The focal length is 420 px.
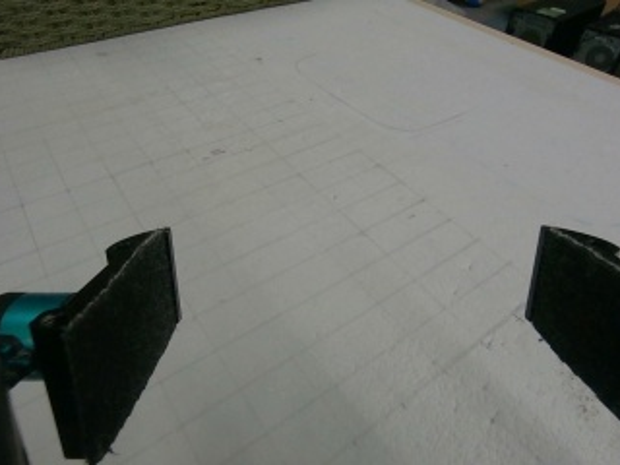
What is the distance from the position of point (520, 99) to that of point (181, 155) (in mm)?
271

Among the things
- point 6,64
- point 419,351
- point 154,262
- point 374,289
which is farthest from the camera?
point 6,64

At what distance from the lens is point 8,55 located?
0.350m

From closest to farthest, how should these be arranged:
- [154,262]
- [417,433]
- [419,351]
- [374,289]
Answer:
1. [154,262]
2. [417,433]
3. [419,351]
4. [374,289]

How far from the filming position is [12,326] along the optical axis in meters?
0.072

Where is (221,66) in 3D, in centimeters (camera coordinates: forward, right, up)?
(36.0, -7.5, 14.2)

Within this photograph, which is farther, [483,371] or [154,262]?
[483,371]

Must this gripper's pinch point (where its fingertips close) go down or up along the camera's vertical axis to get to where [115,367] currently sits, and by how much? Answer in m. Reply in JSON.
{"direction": "down", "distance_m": 0.017}

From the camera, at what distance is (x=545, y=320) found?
9.0 cm

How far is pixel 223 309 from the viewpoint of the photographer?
7.36 inches

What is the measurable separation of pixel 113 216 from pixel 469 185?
0.207 metres

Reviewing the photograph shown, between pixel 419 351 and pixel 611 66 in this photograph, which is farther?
pixel 611 66

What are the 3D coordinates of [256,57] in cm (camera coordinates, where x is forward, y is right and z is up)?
(37.6, -4.8, 15.7)

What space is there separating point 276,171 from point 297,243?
6.1cm

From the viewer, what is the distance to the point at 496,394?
0.541ft

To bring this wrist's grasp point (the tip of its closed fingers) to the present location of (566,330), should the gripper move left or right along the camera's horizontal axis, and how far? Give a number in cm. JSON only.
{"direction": "right", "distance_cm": 4.3}

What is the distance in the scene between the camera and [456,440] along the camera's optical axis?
0.498 ft

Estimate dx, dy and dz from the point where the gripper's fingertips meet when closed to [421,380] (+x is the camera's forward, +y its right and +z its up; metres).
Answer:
(0.055, 0.036, -0.053)

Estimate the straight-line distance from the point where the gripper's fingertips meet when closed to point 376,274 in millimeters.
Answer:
97

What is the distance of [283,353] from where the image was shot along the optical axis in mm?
173

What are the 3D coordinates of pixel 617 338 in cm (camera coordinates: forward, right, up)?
(7.1, 5.2, -1.8)

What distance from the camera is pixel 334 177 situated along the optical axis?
25.7 cm

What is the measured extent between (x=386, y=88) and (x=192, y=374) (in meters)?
0.273

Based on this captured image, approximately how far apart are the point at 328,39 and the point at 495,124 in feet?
0.630

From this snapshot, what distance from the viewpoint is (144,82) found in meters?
0.332

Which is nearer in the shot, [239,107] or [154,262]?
[154,262]

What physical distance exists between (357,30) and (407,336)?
0.362m
